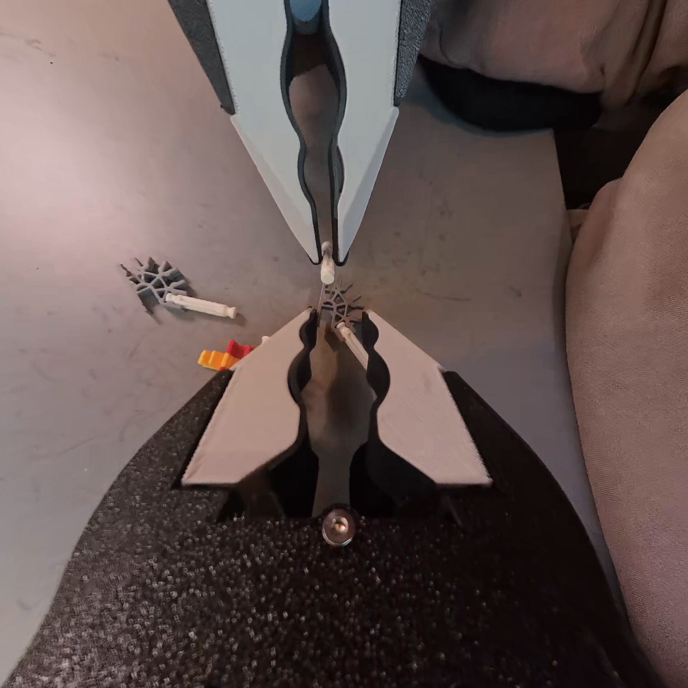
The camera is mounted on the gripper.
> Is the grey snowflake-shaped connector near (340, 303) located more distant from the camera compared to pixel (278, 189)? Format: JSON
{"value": true}
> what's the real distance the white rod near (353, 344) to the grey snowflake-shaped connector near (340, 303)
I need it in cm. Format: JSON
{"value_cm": 2.5}
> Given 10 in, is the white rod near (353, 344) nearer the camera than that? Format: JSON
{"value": true}
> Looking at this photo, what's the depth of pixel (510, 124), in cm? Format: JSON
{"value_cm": 21.6}
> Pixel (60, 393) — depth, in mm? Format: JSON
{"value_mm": 130}
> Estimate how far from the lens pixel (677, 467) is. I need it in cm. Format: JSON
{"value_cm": 13.8}
